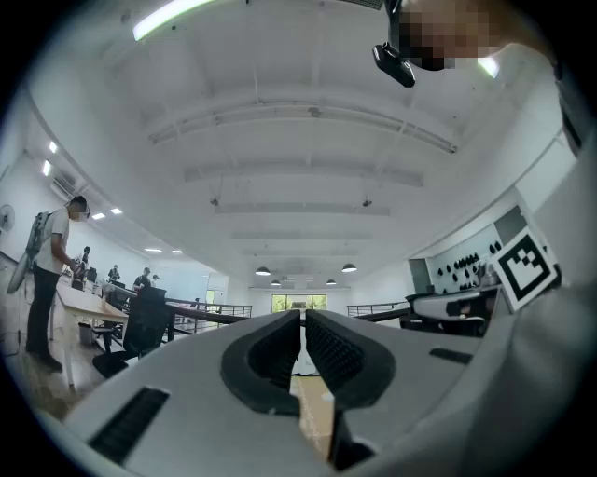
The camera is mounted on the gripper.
Is pixel (x=327, y=198) at less than 6 meters from the camera? (yes/no) Yes
Is pixel (x=303, y=191) at less than 4.9 meters from the camera? (yes/no) Yes
Is pixel (x=291, y=239) at less than 4 meters from the camera? (yes/no) No
Is pixel (x=242, y=211) at less than 9 meters from the camera? (yes/no) Yes
